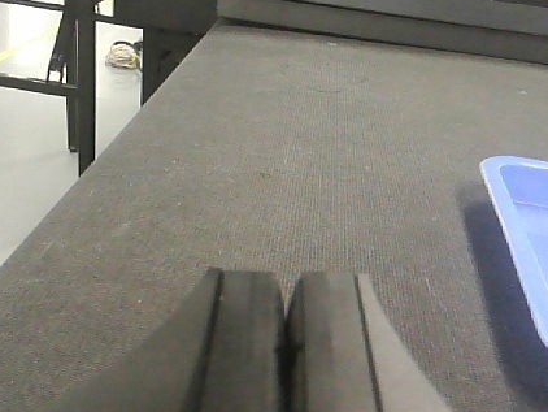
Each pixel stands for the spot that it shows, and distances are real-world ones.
[request] Length of the straight line joining the point at x=165, y=191 and the point at x=539, y=291? Roughly is fine. Tell me briefly.
[reply] Somewhere around 255 millimeters.
[request] Camera distance of the point at x=534, y=244? Roughly is fine. Answer in a sentence.
[reply] The point at x=534, y=244 sits about 458 millimeters away.
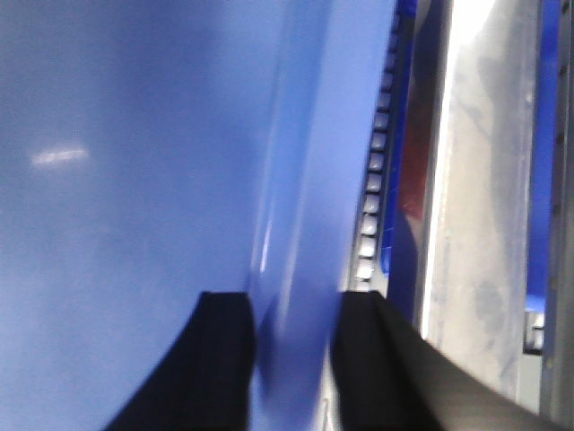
[request] Length of the straight line joining the point at x=342, y=154 and the point at x=216, y=106? Roughly is fine. Tell me briefly.
[reply] Somewhere around 129 millimeters.
[request] Camera distance of the point at x=342, y=154? Roughly is fine. Answer in a sentence.
[reply] The point at x=342, y=154 sits about 105 millimeters away.
